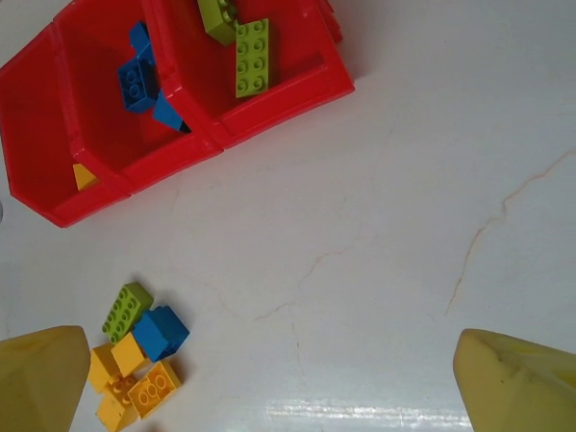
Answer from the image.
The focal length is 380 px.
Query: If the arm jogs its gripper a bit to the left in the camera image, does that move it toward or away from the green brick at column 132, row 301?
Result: toward
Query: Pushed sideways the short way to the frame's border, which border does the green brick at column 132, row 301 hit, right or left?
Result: left
